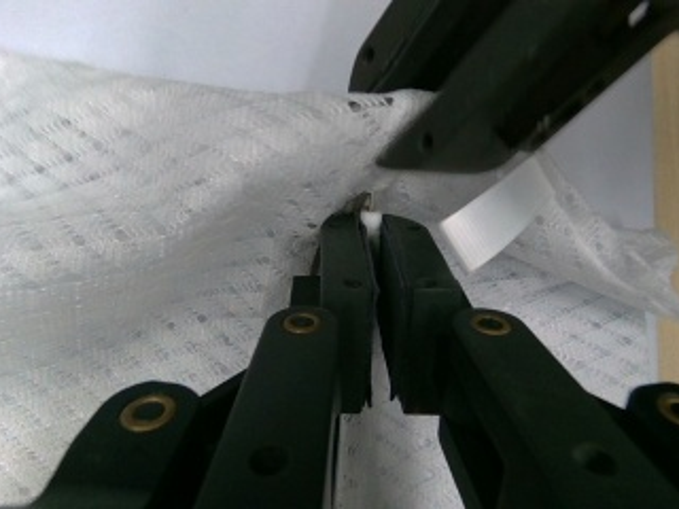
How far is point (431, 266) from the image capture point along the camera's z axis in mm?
67

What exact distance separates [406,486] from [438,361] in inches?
2.25

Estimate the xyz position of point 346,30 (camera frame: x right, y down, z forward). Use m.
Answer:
(0.002, -0.070, 0.144)

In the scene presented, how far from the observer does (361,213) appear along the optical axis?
0.091 meters

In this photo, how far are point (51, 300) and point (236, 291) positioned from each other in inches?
1.37

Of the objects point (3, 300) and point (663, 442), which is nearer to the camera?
point (663, 442)

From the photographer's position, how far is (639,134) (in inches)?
5.45

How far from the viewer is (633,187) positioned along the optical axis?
0.134 metres

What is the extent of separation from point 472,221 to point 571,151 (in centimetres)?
8.3

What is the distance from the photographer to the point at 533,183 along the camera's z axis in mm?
83

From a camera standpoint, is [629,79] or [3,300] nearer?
[3,300]

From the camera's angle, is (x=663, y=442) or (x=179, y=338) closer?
(x=663, y=442)

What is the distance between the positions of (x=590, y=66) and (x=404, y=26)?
32 millimetres

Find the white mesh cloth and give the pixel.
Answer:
(81,213)

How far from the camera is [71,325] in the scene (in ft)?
0.286

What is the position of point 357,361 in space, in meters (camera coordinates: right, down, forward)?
(0.002, 0.015, 0.062)

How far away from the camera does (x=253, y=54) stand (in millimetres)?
138

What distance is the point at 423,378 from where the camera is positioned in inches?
2.52
